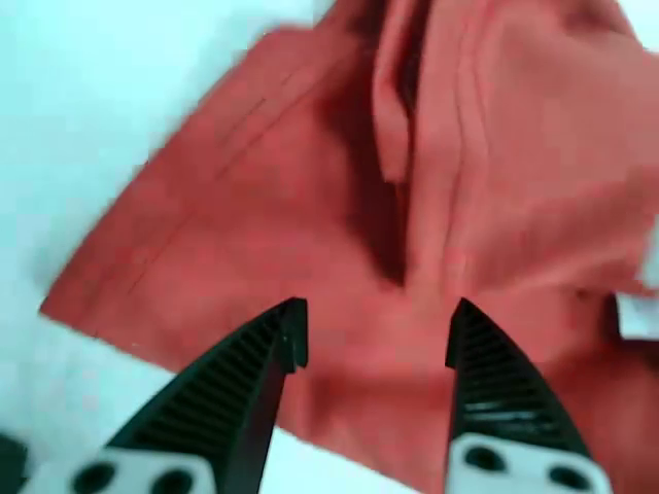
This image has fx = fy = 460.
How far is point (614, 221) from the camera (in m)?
0.149
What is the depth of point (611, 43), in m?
0.134
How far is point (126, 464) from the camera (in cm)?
7.2
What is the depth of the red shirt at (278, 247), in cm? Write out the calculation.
True size ≈ 18.6 cm
Edges: (78, 247), (647, 247)
Size in the image = 647 - 78 = 569 px
Distance = focal length × true size / size in the image = 460 × 18.6 / 569 = 15.0 cm
